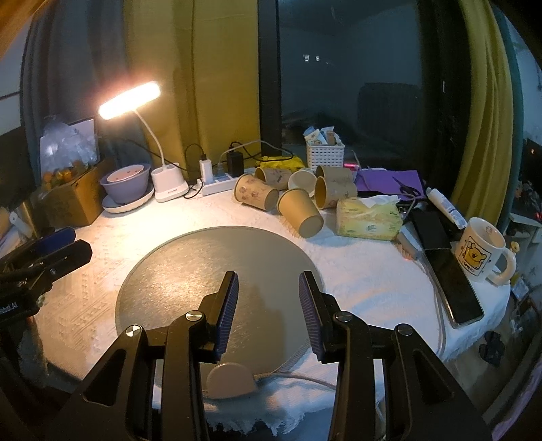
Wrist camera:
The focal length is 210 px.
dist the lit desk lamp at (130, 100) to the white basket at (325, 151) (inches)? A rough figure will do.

20

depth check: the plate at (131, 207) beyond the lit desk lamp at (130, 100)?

Yes.

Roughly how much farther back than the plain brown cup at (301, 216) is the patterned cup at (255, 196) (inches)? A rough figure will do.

3

